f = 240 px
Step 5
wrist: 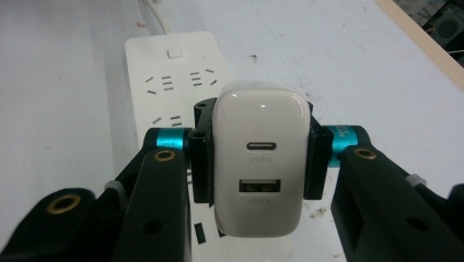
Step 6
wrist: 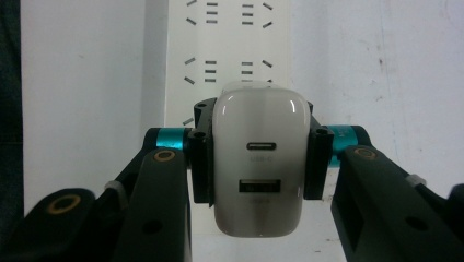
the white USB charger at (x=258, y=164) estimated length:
58 mm
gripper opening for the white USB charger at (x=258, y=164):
33 mm
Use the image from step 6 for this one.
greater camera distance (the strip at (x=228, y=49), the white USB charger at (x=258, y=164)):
The strip
